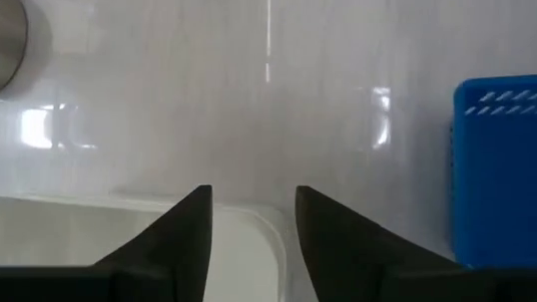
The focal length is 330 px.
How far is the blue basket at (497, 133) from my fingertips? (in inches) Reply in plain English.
The blue basket is located 7.4 inches from the end effector's fingertips.
